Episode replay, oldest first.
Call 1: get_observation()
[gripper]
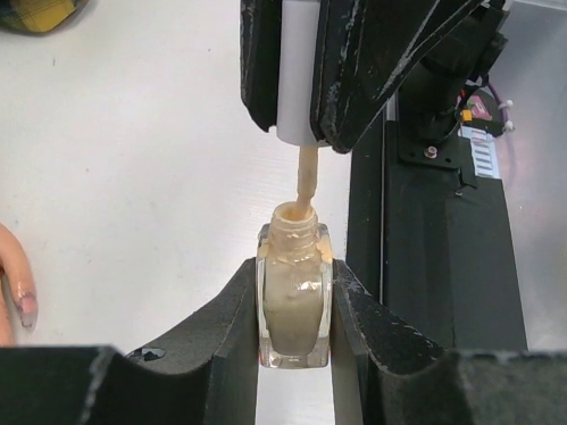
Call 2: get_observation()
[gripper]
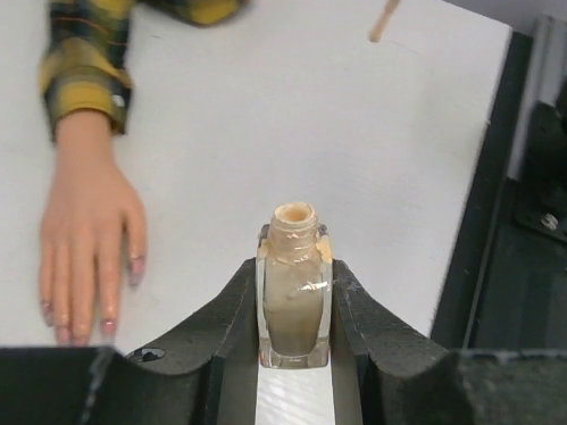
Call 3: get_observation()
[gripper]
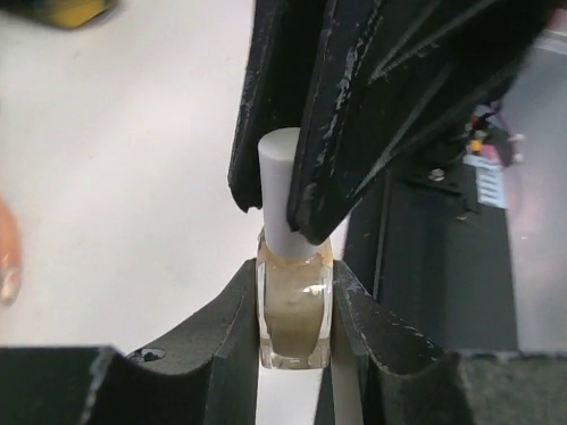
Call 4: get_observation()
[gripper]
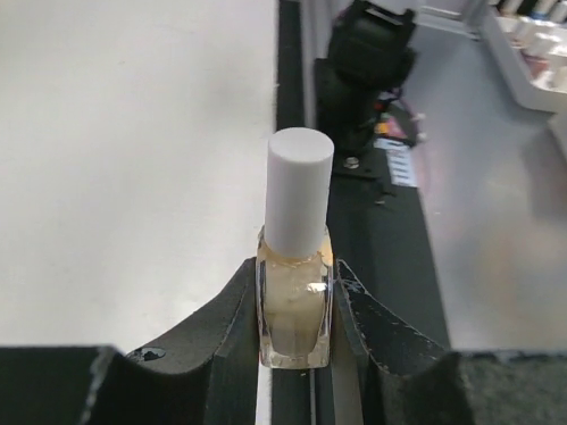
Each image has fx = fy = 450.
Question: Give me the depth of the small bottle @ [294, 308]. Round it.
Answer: Roughly 12 cm from the viewpoint.

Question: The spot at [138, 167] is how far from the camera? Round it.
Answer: The spot at [138, 167] sits about 44 cm away.

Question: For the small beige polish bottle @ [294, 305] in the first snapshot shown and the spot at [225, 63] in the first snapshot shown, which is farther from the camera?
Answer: My answer is the spot at [225, 63] in the first snapshot shown.

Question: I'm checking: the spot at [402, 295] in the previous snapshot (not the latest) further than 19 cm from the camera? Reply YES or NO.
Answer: YES

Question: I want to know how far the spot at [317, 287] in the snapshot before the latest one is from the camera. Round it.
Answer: I'd estimate 12 cm.

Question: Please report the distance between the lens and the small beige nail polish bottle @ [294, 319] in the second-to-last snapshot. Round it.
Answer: It's 12 cm away.

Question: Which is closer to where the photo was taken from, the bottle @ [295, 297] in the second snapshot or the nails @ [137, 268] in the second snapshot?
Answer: The bottle, it seems.

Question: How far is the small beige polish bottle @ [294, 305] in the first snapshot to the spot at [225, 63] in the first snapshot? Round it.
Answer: approx 47 cm

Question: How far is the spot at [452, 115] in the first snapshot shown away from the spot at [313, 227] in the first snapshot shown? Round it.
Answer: Around 44 cm.

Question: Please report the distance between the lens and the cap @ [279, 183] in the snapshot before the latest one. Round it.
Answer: Depth: 11 cm.

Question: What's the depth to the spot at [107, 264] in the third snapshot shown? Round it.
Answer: Around 38 cm.

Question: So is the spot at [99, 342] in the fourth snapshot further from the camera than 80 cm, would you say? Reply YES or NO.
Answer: NO

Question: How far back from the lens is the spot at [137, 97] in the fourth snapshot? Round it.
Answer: It's about 50 cm away.

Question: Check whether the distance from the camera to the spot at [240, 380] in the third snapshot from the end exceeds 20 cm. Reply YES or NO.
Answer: NO

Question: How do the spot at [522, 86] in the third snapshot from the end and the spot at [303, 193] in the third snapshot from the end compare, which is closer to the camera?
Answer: The nearer one is the spot at [303, 193] in the third snapshot from the end.

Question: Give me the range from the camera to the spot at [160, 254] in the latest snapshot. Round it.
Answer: The depth is 40 cm.

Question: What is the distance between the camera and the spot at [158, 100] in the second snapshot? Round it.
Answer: Depth: 50 cm.

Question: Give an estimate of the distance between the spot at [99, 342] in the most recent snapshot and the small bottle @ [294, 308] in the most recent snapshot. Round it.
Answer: It comes to 28 cm.

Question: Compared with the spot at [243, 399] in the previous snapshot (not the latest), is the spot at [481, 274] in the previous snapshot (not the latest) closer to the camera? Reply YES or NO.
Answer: NO

